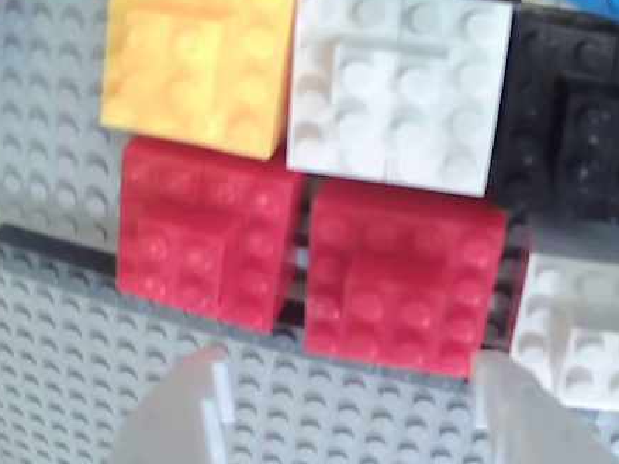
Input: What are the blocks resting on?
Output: They are on grey studded baseplates.
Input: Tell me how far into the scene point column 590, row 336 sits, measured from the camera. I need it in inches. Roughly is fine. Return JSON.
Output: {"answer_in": 4}
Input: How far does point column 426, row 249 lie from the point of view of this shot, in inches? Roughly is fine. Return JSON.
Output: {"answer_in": 5}
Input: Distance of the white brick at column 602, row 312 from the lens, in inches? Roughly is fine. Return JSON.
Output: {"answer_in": 4}
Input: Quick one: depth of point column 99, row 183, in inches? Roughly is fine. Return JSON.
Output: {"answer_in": 6}
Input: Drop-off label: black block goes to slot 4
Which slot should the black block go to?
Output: Slot 4
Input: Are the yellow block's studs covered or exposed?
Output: Mostly exposed
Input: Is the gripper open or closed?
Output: The gripper is open, with a gap between its fingers.
